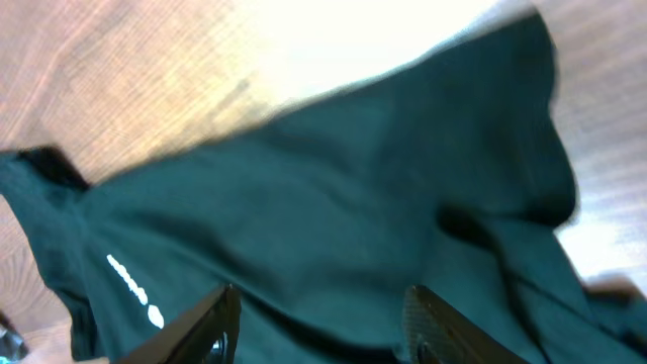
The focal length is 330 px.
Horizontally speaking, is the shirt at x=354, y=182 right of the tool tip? Yes.
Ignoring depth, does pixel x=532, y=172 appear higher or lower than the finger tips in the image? Higher.
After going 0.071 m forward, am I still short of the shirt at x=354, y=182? Yes.
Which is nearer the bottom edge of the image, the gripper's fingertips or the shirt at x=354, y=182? The gripper's fingertips.
